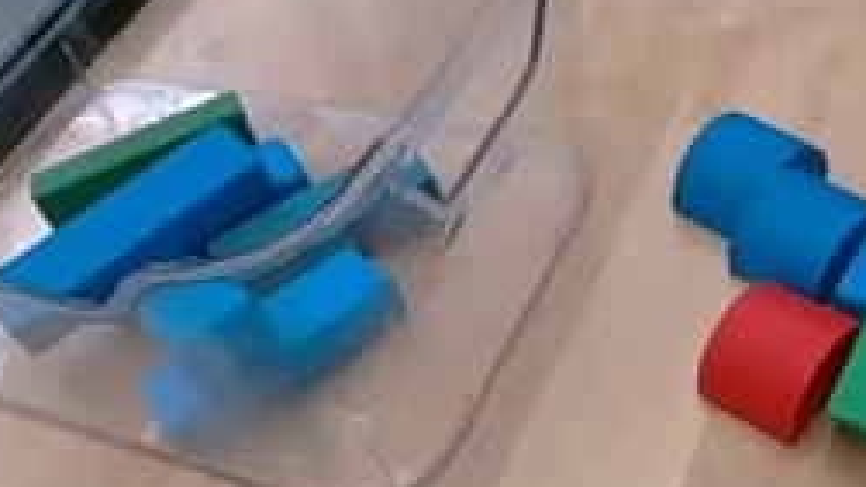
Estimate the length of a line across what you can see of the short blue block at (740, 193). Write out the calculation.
Physical span ≈ 3.3 cm
Edge pixels: (720, 233), (773, 128)
Span in the image = √((773 - 720)² + (233 - 128)²) = 118 px
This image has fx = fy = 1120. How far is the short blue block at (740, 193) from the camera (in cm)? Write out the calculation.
Depth = focal length · physical span / span in the image = 1120 · 3.3 / 118 = 31.3 cm
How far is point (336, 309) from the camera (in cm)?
32.0
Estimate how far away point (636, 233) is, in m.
0.336
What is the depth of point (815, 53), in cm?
37.0
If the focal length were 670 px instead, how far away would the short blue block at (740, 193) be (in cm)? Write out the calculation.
Depth = focal length · physical span / span in the image = 670 · 3.3 / 118 = 18.7 cm
